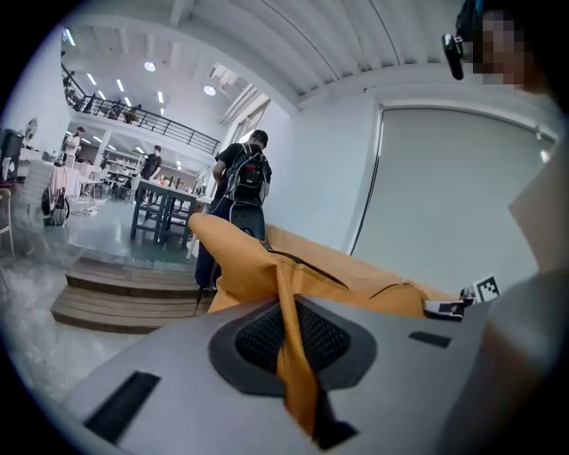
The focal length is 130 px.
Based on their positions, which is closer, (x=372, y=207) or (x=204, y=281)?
(x=372, y=207)

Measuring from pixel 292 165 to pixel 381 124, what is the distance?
1042 mm

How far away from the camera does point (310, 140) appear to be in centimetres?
131.2

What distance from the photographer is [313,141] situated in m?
1.28

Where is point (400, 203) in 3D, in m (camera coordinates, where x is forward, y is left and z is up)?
(0.837, -0.878, 0.194)

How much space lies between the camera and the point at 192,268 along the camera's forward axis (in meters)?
1.34

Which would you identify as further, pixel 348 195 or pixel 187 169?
pixel 187 169

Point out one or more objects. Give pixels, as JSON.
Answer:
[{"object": "pillow", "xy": [303, 270]}]

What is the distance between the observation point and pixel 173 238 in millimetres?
1768

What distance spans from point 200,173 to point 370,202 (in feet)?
28.86

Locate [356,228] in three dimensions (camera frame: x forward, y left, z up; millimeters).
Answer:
(1021, -570, -5)

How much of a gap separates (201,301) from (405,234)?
186.1 centimetres

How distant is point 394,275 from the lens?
62.9 cm

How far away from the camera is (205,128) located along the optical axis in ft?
16.12

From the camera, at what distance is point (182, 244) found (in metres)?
1.65

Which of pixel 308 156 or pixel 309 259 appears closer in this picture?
pixel 309 259

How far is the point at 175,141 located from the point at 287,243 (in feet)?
23.39

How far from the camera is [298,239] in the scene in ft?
3.76
